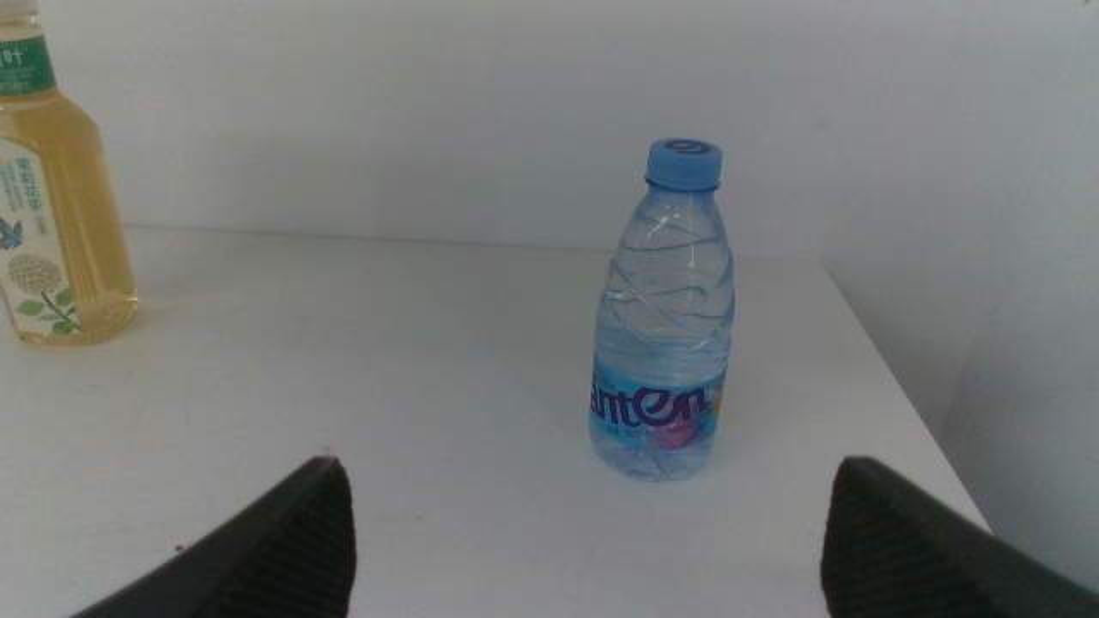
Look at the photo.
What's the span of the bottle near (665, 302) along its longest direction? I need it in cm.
I'd guess 16.8 centimetres.
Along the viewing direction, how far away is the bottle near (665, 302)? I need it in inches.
The depth is 13.8 inches.
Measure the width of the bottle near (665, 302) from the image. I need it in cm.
6.1 centimetres or so.
